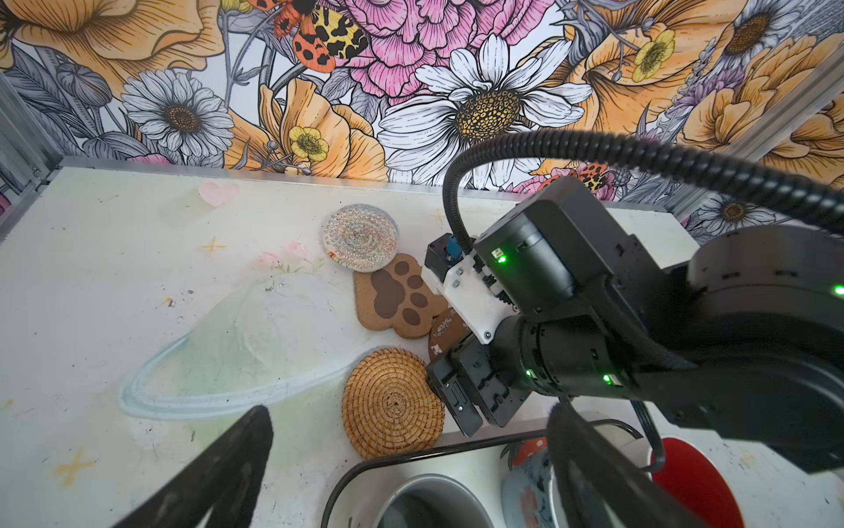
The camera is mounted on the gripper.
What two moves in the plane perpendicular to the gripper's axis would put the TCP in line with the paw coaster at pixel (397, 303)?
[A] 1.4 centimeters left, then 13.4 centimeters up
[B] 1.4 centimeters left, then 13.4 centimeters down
[B]

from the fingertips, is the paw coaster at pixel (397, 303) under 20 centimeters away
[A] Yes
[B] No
[B]

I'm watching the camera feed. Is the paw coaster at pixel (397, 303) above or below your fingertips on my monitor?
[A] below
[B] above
[B]

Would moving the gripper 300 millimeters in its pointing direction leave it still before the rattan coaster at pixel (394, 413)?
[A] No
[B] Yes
[A]

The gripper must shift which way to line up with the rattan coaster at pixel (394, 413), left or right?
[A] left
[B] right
[A]

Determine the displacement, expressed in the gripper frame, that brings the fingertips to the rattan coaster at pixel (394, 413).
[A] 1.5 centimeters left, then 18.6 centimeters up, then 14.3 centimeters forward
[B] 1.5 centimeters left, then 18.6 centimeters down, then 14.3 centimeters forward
[B]

